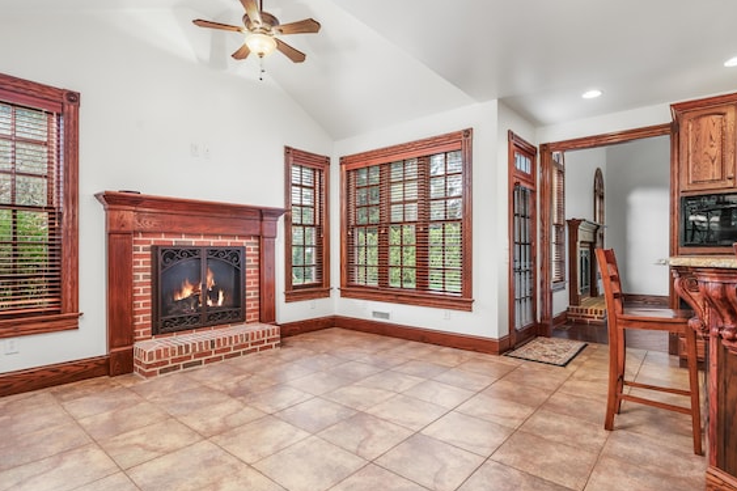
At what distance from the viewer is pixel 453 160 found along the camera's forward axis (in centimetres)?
469

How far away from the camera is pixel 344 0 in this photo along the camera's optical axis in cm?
284

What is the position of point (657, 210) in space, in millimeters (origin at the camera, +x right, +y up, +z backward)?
(5658, 686, -8043)

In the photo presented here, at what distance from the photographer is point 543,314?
5160 millimetres

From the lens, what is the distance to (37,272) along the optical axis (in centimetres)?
319

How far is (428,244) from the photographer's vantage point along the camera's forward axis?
4879 mm

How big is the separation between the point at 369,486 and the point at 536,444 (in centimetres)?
104

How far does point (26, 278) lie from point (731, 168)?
6.22 m

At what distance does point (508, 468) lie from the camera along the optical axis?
2050 mm

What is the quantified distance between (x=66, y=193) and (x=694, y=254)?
5817mm

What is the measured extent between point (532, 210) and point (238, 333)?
3.84 m

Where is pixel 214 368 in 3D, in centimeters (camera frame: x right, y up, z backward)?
(-147, -117, -373)

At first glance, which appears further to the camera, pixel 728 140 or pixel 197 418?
pixel 728 140

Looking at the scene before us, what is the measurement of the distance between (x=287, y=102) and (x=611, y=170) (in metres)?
6.99

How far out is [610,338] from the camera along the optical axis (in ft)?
8.43

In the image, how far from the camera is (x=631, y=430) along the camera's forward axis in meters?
2.50

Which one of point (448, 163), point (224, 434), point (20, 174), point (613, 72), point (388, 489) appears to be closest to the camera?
point (388, 489)

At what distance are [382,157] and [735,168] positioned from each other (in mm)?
3523

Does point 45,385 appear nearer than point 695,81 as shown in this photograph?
Yes

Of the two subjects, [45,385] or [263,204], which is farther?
[263,204]

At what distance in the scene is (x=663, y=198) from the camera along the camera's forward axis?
26.2 ft

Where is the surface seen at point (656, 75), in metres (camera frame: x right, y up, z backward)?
(2.60, 1.54, -3.74)

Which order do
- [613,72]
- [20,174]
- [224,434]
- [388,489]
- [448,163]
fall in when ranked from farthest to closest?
1. [448,163]
2. [613,72]
3. [20,174]
4. [224,434]
5. [388,489]
